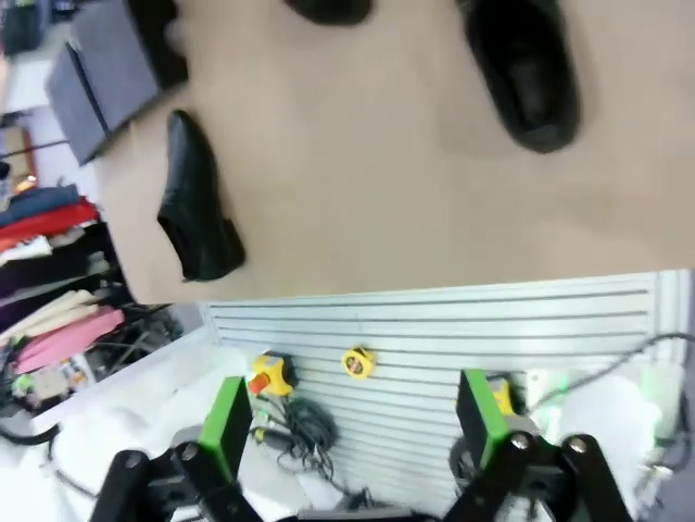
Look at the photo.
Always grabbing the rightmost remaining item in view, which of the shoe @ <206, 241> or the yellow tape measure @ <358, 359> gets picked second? the shoe
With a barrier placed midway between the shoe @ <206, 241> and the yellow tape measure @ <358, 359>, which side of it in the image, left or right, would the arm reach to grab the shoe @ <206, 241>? left
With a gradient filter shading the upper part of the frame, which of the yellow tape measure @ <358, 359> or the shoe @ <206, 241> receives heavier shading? the shoe
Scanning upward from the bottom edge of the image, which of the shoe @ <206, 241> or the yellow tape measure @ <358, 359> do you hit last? the shoe
